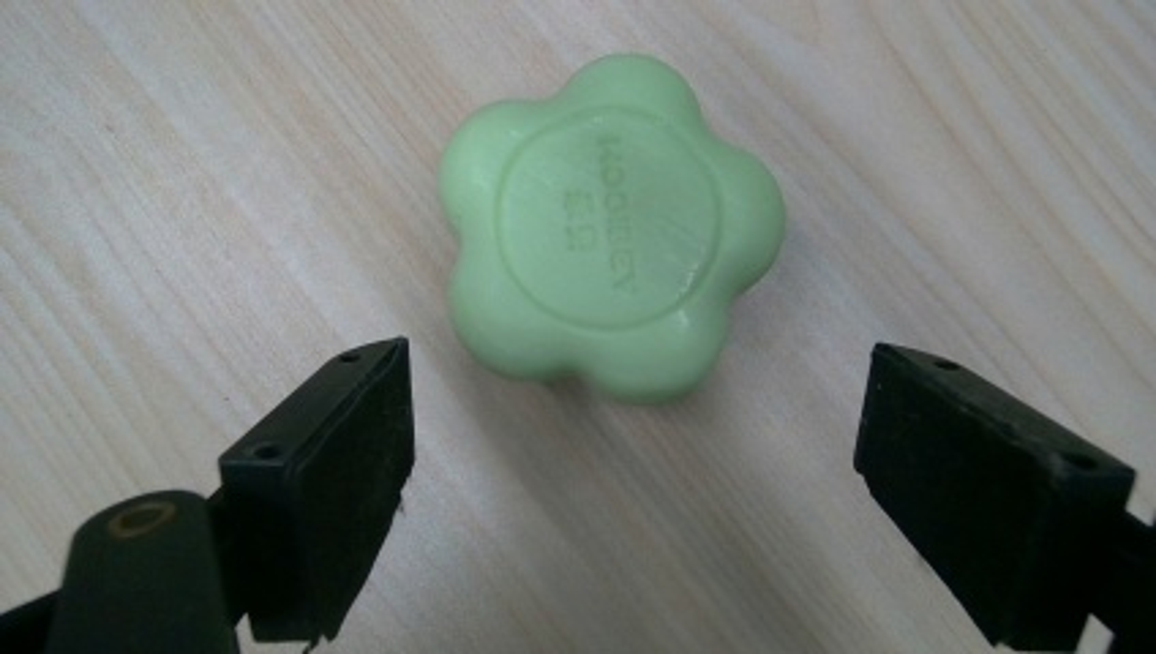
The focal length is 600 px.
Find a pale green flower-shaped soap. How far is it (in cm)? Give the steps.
Location: (614, 211)
Opposite edges: (612, 58), (612, 393)
Size in the image = 393 - 58 = 335 px
Real size ~ 6.1 cm
Distance from the camera = focal length * real size / size in the image = 600 * 6.1 / 335 = 10.9 cm
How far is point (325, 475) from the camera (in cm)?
6.7
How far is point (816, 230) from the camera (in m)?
0.140
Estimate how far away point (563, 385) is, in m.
0.137
